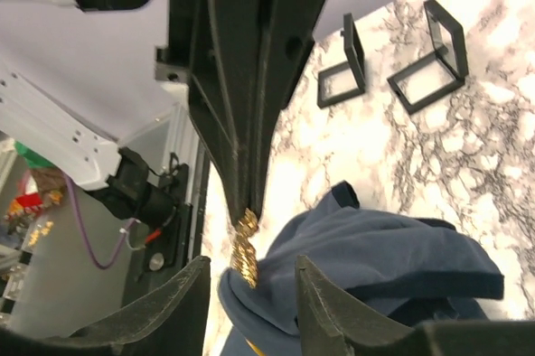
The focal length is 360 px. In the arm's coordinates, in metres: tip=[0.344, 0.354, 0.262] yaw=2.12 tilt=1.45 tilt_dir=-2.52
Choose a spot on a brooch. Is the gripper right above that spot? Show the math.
Brooch: at (245, 246)
Going straight down, the gripper lands at: (257, 267)
Error right in the picture ≈ -0.005 m
Error up in the picture ≈ 0.010 m
Picture right, in the arm's axes = (cos(yaw), sin(yaw)) = (cos(2.12), sin(2.12)) = (-0.522, 0.853)
Picture up, in the arm's axes = (-sin(yaw), cos(yaw)) = (-0.853, -0.522)
Move = error right · picture right + error up · picture up = -0.005 · (-0.522, 0.853) + 0.010 · (-0.853, -0.522) = (-0.006, -0.009) m
Target = tip + move = (0.344, 0.354) + (-0.006, -0.009) = (0.338, 0.345) m
Length of the move = √((-0.006)² + (-0.009)²) = 0.011 m
Lined up (within 0.02 m)? 0.011 < 0.02, so yes
